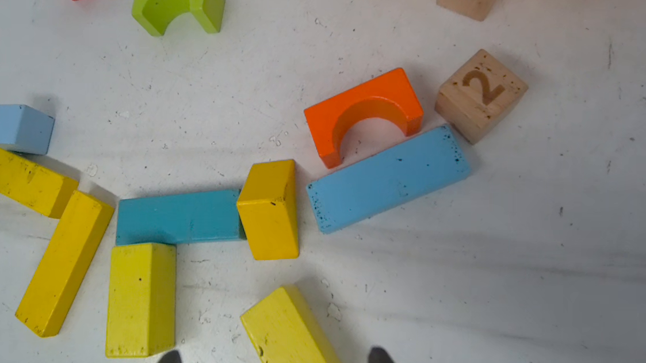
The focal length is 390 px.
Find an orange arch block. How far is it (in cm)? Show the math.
Position in the image: (385, 98)
Endpoints: (313, 140), (416, 96)
Size in pixels = sqrt((416 - 313)^2 + (140 - 96)^2) = 112 px
Actual size: about 6.0 cm
Depth = focal length * actual size / size in pixels = 390 * 6.0 / 112 = 20.9 cm
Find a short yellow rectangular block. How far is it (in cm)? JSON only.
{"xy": [16, 176], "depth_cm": 30.1}
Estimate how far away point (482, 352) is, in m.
0.20
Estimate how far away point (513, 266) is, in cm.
20.0
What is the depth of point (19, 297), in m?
0.29
